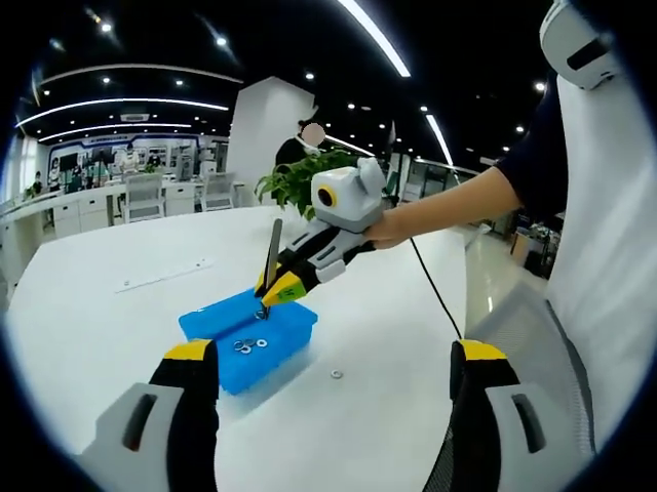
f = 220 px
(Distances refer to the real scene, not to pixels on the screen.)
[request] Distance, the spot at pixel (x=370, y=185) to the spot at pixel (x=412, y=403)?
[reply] About 0.279m
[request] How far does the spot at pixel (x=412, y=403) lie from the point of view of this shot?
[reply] About 0.214m
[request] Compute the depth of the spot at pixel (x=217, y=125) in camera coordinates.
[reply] About 4.434m
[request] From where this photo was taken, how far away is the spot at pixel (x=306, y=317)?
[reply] About 0.307m
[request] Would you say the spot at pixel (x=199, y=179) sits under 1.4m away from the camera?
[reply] No
